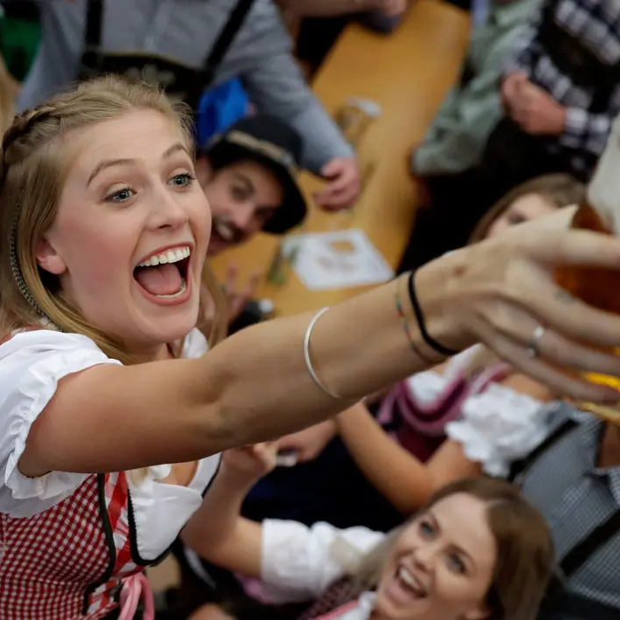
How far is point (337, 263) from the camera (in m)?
2.76
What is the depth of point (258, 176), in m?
2.45
